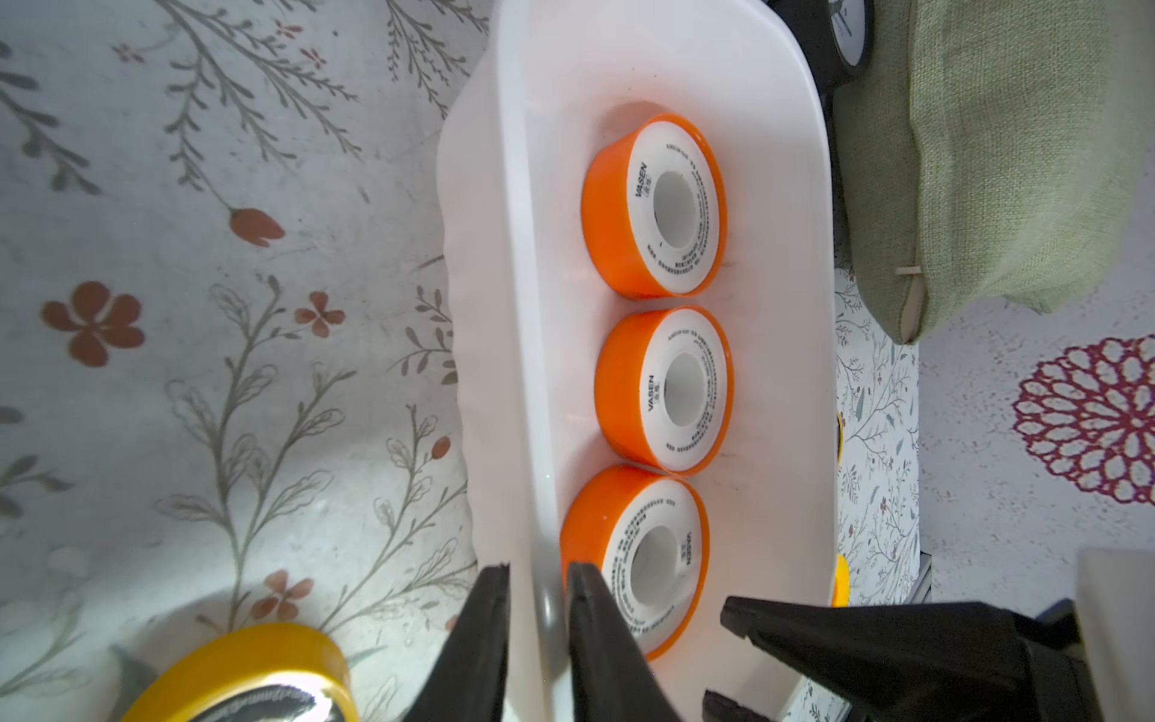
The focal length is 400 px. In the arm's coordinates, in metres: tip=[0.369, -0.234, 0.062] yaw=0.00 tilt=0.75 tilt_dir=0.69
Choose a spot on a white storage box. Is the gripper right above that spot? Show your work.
White storage box: at (795, 187)
Spot straight below the gripper: (456, 510)
Gap right in the image ≈ 0.130 m
Gap up in the image ≈ 0.115 m
Image right, in the arm's axes = (cos(yaw), sin(yaw)) = (cos(0.00), sin(0.00)) = (1.000, 0.000)
Image up, in the arm's axes = (-sin(yaw), cos(yaw)) = (0.000, 1.000)
Move = gap right × image right + gap up × image up = 0.130 × (1.000, 0.000) + 0.115 × (0.000, 1.000) = (0.130, 0.115) m
Goal = tip + move = (0.369, -0.234) + (0.130, 0.115) = (0.499, -0.119) m
Distance to move = √(0.130² + 0.115²) = 0.174 m
Lined up (within 0.02 m)? 0.174 ≥ 0.02, so no
